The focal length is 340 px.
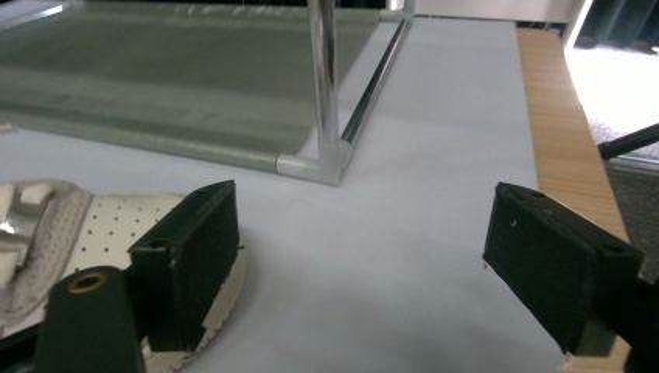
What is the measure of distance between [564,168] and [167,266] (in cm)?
22.4

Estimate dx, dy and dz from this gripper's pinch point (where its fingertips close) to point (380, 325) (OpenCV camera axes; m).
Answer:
(0.010, 0.045, 0.012)

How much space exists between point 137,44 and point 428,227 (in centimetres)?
35.5

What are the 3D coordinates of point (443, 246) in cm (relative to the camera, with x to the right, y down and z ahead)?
(5.1, 2.7, 14.9)

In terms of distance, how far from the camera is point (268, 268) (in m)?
0.145

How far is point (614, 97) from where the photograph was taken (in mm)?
1006

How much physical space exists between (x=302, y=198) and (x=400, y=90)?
0.128 metres

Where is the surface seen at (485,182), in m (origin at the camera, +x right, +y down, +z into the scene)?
(0.082, -0.002, 0.177)

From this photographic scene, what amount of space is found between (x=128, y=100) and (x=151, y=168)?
3.87 inches

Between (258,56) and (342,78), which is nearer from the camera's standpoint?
(342,78)

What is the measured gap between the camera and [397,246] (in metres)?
0.151

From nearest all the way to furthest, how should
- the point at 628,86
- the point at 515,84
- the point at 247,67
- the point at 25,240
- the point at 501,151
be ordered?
the point at 25,240 < the point at 501,151 < the point at 515,84 < the point at 247,67 < the point at 628,86

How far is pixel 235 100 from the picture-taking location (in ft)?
0.822

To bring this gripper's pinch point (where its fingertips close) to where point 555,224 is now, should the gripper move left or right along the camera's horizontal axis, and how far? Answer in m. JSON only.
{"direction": "right", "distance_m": 0.040}

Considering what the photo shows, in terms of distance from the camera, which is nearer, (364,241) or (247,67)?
(364,241)

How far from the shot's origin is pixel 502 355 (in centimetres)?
11.5

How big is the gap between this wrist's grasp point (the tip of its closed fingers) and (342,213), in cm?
5.4

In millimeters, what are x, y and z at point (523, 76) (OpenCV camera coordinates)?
(151, -85, 262)

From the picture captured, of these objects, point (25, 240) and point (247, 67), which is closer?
point (25, 240)

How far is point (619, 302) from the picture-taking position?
2.50 inches

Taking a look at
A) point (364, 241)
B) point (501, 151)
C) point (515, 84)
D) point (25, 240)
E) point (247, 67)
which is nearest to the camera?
point (25, 240)

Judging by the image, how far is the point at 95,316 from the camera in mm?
49

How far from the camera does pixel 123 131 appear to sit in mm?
218

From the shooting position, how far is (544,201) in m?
0.083

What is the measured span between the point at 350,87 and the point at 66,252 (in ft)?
0.678

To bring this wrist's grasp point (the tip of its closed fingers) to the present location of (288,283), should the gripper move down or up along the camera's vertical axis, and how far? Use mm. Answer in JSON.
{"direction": "down", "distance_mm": 34}

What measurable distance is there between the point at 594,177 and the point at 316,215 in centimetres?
16.5
